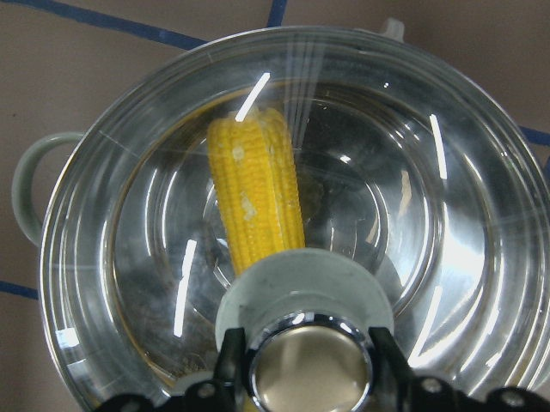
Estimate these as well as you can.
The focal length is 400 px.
Query: Along the viewing direction, how far away is the surface at [207, 384]?
Result: 11.2 centimeters
Query: Which one's nearer, the surface at [408, 215] or the surface at [137, 336]?
Result: the surface at [137, 336]
Query: is the camera less than 40 centimeters away from the surface at [198, 106]
Yes or no?
Result: yes
